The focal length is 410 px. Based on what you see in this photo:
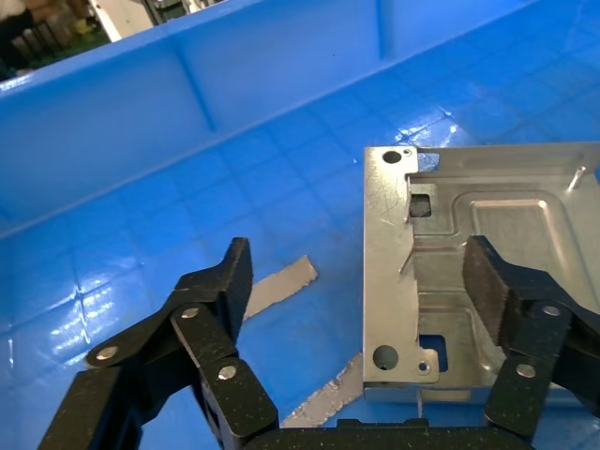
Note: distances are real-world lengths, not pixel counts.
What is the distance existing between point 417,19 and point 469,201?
0.741 feet

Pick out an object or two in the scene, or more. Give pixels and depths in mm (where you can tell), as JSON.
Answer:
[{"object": "crate floor", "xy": [211, 207], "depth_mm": 351}, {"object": "bracket", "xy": [493, 234]}]

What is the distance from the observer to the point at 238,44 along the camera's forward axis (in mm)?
351

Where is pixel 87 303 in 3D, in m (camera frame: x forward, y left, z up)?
(0.313, 0.157, -0.058)

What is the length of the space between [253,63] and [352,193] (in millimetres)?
151

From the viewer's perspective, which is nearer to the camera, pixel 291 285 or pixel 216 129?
pixel 291 285

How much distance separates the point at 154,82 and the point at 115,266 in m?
0.153

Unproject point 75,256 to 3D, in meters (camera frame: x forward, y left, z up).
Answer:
(0.347, 0.184, -0.026)

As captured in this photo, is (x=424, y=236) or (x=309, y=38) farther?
(x=309, y=38)

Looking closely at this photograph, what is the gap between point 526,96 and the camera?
1.195ft

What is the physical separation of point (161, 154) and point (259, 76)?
116mm

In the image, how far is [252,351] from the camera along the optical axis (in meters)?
0.260

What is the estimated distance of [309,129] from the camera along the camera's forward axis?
391 mm

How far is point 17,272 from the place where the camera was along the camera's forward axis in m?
0.349

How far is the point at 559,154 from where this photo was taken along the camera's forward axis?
276mm

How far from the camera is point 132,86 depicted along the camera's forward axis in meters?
0.339

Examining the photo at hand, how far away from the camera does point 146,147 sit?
1.246 ft

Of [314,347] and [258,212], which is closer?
[314,347]
